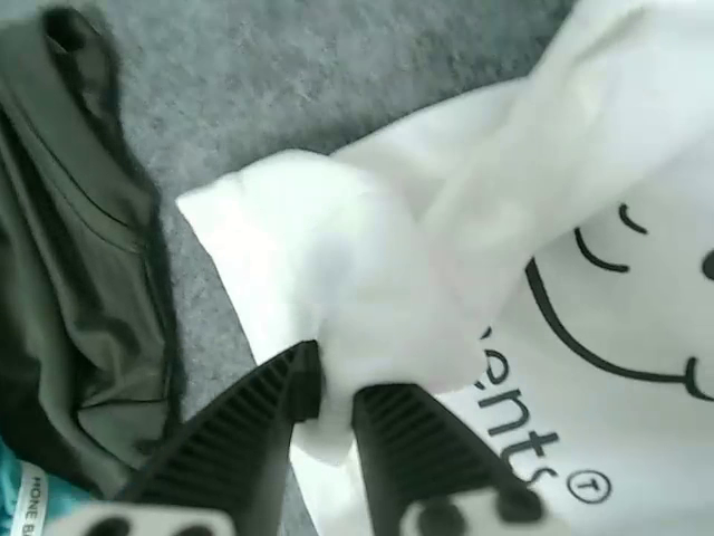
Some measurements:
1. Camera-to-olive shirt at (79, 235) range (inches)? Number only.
7.1
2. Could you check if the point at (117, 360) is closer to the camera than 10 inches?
yes
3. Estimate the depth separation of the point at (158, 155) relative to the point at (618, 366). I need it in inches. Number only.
2.1
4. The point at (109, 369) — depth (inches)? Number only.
7.1
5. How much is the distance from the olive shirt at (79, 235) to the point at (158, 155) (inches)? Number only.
1.6
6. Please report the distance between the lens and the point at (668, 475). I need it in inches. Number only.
5.2
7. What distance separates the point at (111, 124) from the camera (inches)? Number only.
7.4
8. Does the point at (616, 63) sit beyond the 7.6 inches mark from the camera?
no
